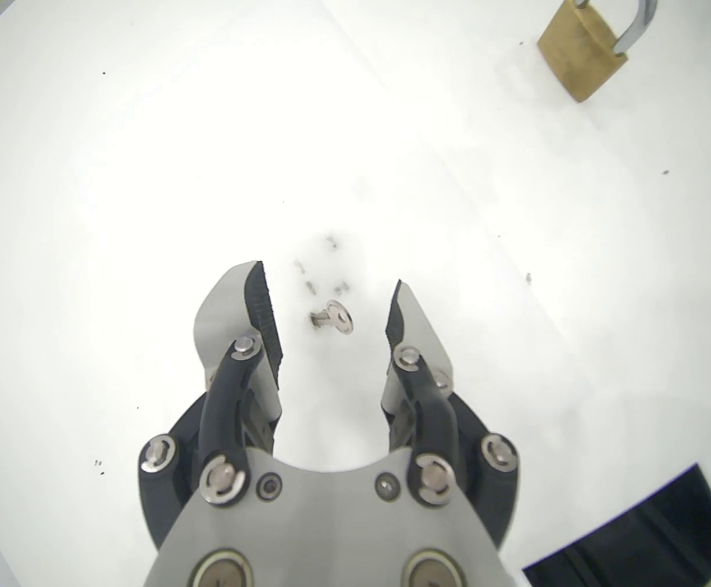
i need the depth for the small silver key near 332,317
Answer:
approximately 0.160 m
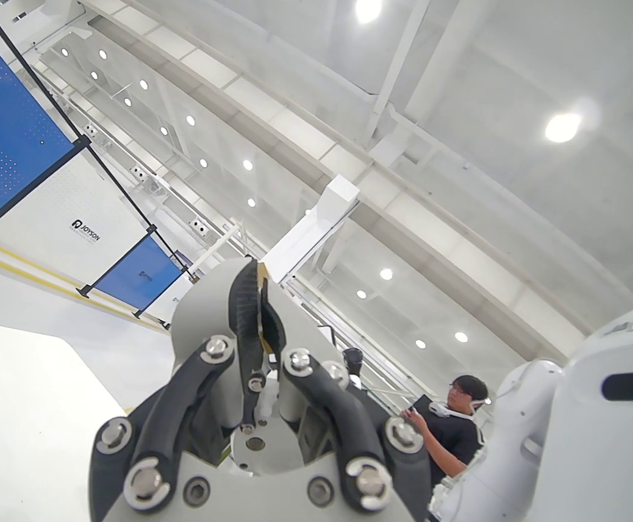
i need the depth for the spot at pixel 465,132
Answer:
approximately 4.610 m
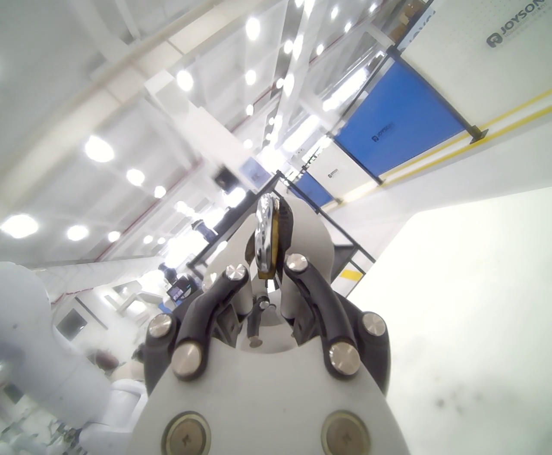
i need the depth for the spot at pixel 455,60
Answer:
approximately 1.516 m
